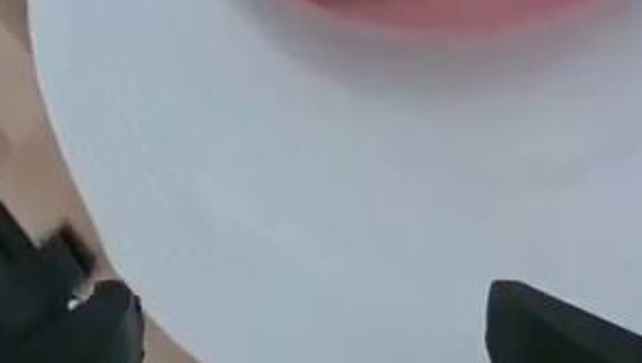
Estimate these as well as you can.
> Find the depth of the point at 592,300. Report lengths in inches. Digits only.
10.0
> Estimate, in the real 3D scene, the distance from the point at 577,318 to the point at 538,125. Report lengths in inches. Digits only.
6.8
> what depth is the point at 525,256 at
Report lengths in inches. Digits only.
10.1
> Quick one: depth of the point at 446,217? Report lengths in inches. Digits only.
10.4
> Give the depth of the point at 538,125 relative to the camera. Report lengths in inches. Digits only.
10.1
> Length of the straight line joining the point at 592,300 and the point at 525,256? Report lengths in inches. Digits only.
1.0
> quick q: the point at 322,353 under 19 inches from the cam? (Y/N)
Y.
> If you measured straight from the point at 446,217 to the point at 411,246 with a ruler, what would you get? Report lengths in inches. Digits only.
0.6
